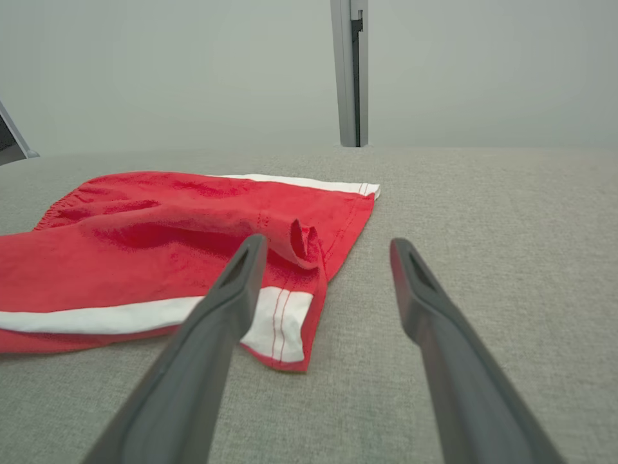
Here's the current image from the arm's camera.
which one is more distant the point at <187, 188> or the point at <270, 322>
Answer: The point at <187, 188>.
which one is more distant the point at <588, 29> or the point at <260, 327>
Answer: The point at <588, 29>.
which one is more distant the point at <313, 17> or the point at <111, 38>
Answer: The point at <111, 38>.
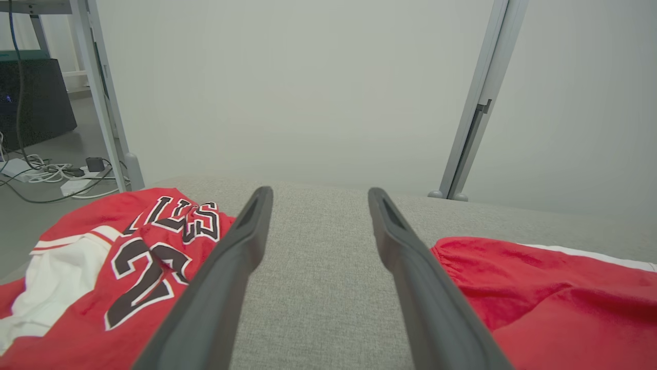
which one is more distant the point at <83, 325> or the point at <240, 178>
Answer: The point at <240, 178>.
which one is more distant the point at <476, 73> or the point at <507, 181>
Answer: The point at <507, 181>.
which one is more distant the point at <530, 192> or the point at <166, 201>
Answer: The point at <530, 192>.
